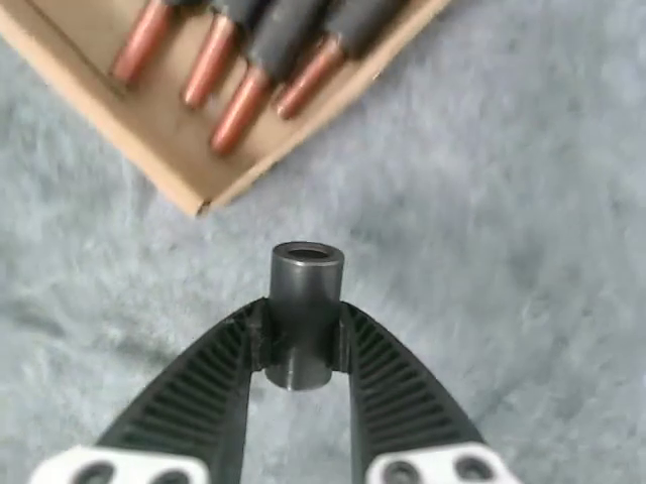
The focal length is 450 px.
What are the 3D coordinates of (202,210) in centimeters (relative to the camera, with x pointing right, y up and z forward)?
(-3.9, 1.0, 13.6)

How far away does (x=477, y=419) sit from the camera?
0.628 ft

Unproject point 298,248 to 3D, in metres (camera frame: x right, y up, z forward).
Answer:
(-0.009, -0.002, 0.117)

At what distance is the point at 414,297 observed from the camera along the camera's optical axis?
0.186 m

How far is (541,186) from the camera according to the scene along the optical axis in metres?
0.187

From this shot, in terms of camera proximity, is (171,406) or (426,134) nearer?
(171,406)

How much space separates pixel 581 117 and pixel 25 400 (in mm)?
245

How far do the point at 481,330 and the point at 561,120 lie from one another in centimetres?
9.2

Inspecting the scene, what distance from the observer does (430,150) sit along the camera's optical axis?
18.2 centimetres

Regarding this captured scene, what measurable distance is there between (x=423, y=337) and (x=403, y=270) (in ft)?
0.095

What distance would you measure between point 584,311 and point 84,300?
0.660 ft

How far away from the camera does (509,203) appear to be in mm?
186

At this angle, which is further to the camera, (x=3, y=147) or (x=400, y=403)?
(x=3, y=147)

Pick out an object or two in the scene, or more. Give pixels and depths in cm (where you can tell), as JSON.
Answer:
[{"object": "box", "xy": [163, 141]}, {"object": "black sleeve", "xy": [305, 292], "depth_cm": 11.1}]

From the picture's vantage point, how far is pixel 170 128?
17.1cm

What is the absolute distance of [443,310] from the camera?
0.187m

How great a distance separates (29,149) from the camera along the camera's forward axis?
16.8 centimetres

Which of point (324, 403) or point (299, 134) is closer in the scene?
point (299, 134)
